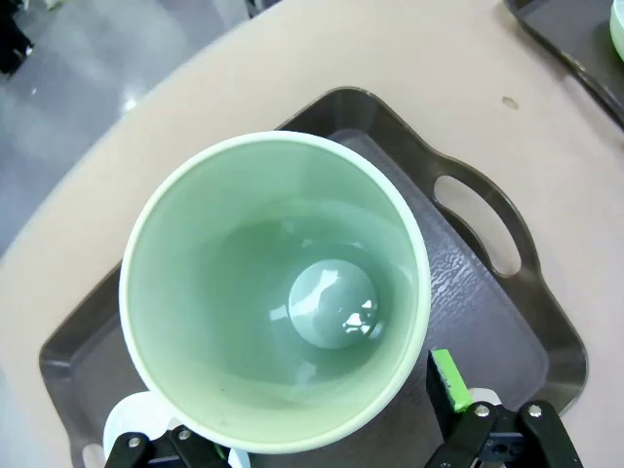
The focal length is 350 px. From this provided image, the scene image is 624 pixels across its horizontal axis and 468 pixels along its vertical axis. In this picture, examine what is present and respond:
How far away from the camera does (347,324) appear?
18.3 centimetres

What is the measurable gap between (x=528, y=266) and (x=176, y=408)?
9.96 inches

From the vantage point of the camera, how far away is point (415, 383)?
218 mm

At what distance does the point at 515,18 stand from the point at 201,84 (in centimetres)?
33.0

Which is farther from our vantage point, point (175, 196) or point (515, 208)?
point (515, 208)

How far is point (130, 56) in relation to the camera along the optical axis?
1344mm

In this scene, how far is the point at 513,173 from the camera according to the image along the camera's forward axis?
25.0 cm

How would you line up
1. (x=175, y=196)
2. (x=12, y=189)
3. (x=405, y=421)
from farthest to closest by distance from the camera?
(x=12, y=189) > (x=405, y=421) > (x=175, y=196)

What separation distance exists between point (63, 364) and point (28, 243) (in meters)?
0.12

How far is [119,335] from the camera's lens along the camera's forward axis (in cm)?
24.2

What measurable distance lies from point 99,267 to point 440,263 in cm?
26.0

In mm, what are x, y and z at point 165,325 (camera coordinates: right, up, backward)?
(-43, -25, -100)

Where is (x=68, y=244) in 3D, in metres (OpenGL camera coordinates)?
(-0.206, -0.002, -0.258)

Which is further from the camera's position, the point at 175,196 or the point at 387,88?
the point at 387,88

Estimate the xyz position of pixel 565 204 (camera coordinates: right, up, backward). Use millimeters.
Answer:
(219, 31, -242)

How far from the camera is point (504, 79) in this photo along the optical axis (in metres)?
0.27

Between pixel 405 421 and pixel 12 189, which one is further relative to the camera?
pixel 12 189

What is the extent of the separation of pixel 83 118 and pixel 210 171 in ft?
5.35

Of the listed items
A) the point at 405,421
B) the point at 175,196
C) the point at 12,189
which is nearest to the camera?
the point at 175,196

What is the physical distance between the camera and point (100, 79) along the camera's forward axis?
1331 millimetres

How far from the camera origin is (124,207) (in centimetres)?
26.1

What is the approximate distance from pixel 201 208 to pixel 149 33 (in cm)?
174.0

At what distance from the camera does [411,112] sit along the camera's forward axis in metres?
0.26
